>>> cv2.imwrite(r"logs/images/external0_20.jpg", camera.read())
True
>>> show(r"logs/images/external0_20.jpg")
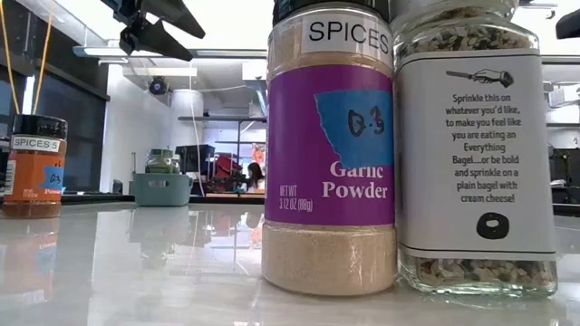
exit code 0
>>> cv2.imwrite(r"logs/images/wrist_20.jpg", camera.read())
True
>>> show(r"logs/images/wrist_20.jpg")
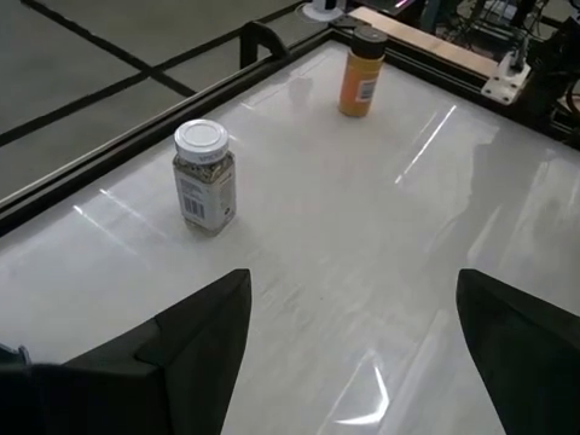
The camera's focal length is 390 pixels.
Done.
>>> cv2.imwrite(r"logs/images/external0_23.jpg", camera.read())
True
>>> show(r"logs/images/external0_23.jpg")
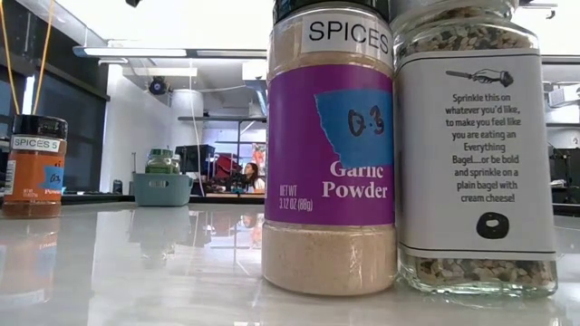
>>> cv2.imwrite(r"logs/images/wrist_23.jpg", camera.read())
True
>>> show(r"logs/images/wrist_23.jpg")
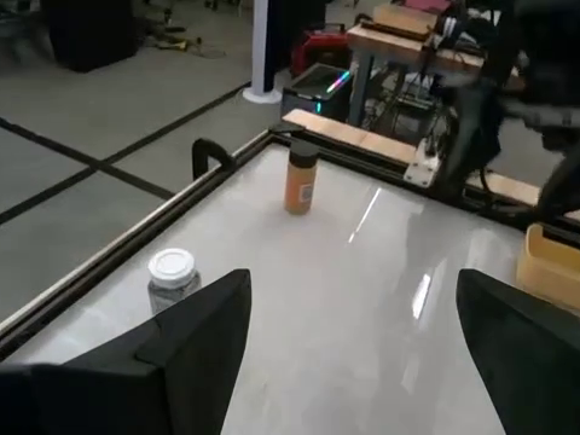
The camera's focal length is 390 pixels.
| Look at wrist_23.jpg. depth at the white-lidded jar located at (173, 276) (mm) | 391 |
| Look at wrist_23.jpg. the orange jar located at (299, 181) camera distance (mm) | 617 |
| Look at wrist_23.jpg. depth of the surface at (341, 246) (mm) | 603 |
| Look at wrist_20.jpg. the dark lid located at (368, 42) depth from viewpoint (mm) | 484 |
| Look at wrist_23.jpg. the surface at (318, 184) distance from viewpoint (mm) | 731 |
